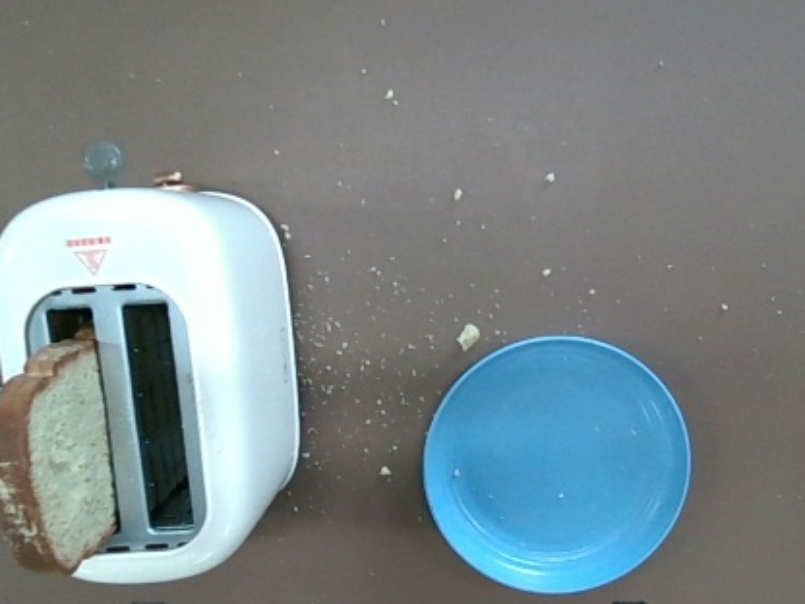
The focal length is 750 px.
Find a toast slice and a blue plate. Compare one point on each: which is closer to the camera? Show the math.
Toast slice: pixel (53, 477), depth ≈ 35.5 cm
Blue plate: pixel (556, 448), depth ≈ 57.1 cm
Comparison: 35.5 < 57.1
Answer: toast slice
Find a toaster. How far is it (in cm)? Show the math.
Position in the image: (173, 270)
Edges: (124, 189), (180, 578)
Size in the image = √((180 − 124)² + (578 − 189)²) = 393 px
Actual size ≈ 21.6 cm
Distance from the camera = focal length × actual size / size in the image = 750 × 21.6 / 393 = 41.2 cm
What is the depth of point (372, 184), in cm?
54.9
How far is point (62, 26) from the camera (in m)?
0.532
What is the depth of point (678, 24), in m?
0.533
